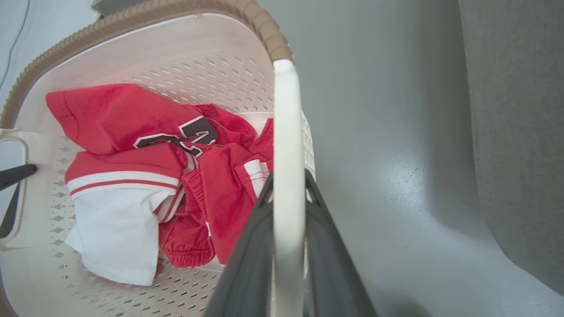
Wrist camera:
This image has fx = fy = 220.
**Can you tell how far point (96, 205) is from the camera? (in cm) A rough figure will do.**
20 centimetres.

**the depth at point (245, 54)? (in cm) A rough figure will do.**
16 centimetres.

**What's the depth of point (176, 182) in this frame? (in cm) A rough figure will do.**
21 centimetres.

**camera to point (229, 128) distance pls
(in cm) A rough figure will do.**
24 centimetres.

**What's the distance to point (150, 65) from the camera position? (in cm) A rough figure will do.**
18 centimetres.

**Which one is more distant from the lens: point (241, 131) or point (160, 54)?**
Point (241, 131).

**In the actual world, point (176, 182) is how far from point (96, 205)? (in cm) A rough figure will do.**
8 centimetres.

